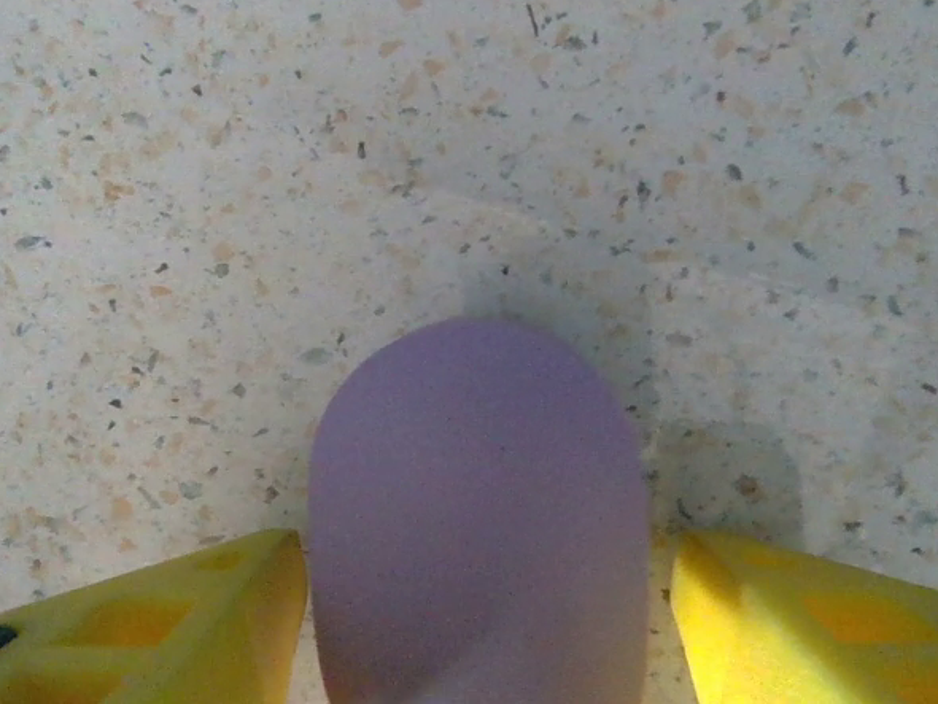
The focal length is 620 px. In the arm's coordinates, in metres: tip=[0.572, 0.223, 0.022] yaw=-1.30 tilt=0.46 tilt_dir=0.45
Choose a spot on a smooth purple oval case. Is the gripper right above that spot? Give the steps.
Smooth purple oval case: at (477, 498)
Spot straight below the gripper: (488, 560)
Gap right in the image ≈ 0.000 m
Gap up in the image ≈ 0.016 m
Image right, in the arm's axes = (cos(yaw), sin(yaw)) = (cos(-1.30), sin(-1.30)) = (0.267, -0.964)
Image up, in the arm's axes = (-sin(yaw), cos(yaw)) = (0.964, 0.267)
Move = gap right × image right + gap up × image up = 0.000 × (0.267, -0.964) + 0.016 × (0.964, 0.267) = (0.015, 0.004) m
Goal = tip + move = (0.572, 0.223) + (0.015, 0.004) = (0.587, 0.227) m
Distance to move = √(0.015² + 0.004²) = 0.016 m
Lined up (within 0.02 m)? 0.016 < 0.02, so yes
